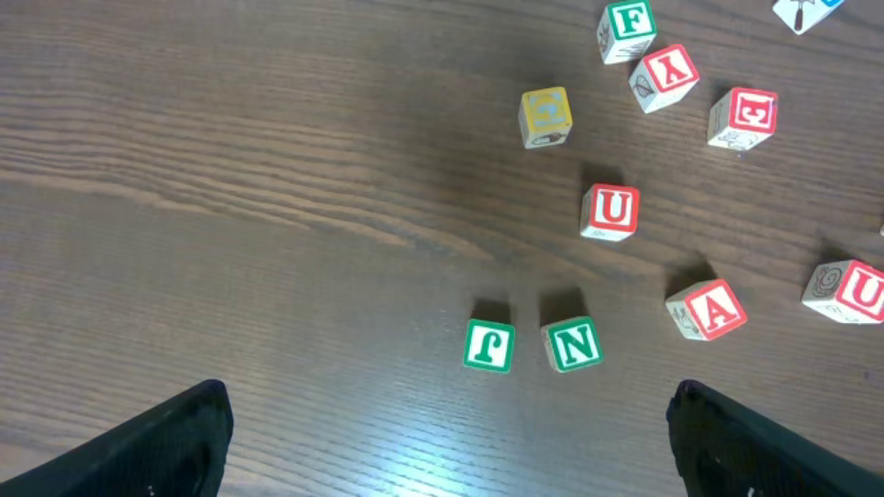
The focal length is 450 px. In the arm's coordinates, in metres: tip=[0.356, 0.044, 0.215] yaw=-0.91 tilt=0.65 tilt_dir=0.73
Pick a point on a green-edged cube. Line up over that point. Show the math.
Green-edged cube: at (489, 336)
Spot straight below the gripper: (458, 358)
Offset right in the picture ≈ 0.019 m
Offset up in the picture ≈ 0.015 m
Picture right, in the arm's axes = (cos(yaw), sin(yaw)) = (cos(-0.91), sin(-0.91)) = (0.614, -0.790)
Picture up, in the arm's axes = (-sin(yaw), cos(yaw)) = (0.790, 0.614)
Move = offset right × picture right + offset up × picture up = 0.019 × (0.614, -0.790) + 0.015 × (0.790, 0.614) = (0.024, -0.006) m
Target = tip + move = (0.356, 0.044) + (0.024, -0.006) = (0.380, 0.038) m
Distance to move = √(0.024² + (-0.006)²) = 0.025 m
Lined up before the move (within 0.02 m)? 0.025 ≥ 0.02, so no
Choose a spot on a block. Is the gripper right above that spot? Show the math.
Block: at (627, 26)
Spot straight below the gripper: (458, 358)
Offset right in the picture ≈ 0.120 m
Offset up in the picture ≈ 0.233 m
Picture right, in the arm's axes = (cos(yaw), sin(yaw)) = (cos(-0.91), sin(-0.91)) = (0.614, -0.790)
Picture up, in the arm's axes = (-sin(yaw), cos(yaw)) = (0.790, 0.614)
Move = offset right × picture right + offset up × picture up = 0.120 × (0.614, -0.790) + 0.233 × (0.790, 0.614) = (0.258, 0.048) m
Target = tip + move = (0.356, 0.044) + (0.258, 0.048) = (0.614, 0.092) m
Distance to move = √(0.258² + 0.048²) = 0.262 m
Lined up (within 0.02 m)? 0.262 ≥ 0.02, so no
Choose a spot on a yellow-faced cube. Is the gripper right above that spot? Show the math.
Yellow-faced cube: at (544, 109)
Spot straight below the gripper: (458, 358)
Offset right in the picture ≈ 0.060 m
Offset up in the picture ≈ 0.170 m
Picture right, in the arm's axes = (cos(yaw), sin(yaw)) = (cos(-0.91), sin(-0.91)) = (0.614, -0.790)
Picture up, in the arm's axes = (-sin(yaw), cos(yaw)) = (0.790, 0.614)
Move = offset right × picture right + offset up × picture up = 0.060 × (0.614, -0.790) + 0.170 × (0.790, 0.614) = (0.171, 0.057) m
Target = tip + move = (0.356, 0.044) + (0.171, 0.057) = (0.527, 0.101) m
Distance to move = √(0.171² + 0.057²) = 0.180 m
Lined up (within 0.02 m)? 0.180 ≥ 0.02, so no
